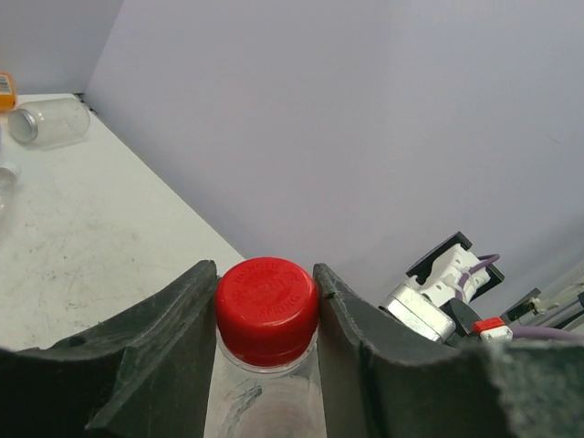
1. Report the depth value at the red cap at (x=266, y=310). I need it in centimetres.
Maybe 11.5 centimetres.
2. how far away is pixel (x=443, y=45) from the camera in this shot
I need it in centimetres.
Its depth is about 66.8 centimetres.
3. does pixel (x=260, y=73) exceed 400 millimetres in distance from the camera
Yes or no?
yes
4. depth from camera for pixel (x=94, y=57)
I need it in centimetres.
85.8 centimetres from the camera.
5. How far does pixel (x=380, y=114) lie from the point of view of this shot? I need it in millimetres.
Approximately 722 millimetres.
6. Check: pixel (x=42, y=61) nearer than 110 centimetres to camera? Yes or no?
yes
